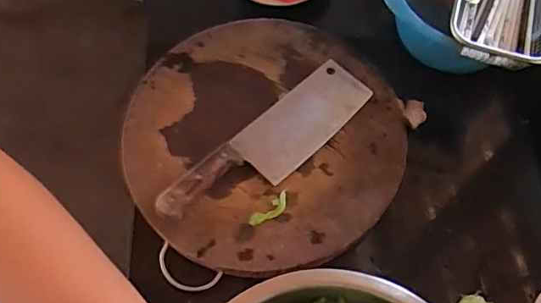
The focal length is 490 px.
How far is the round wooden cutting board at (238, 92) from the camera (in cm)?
61.4
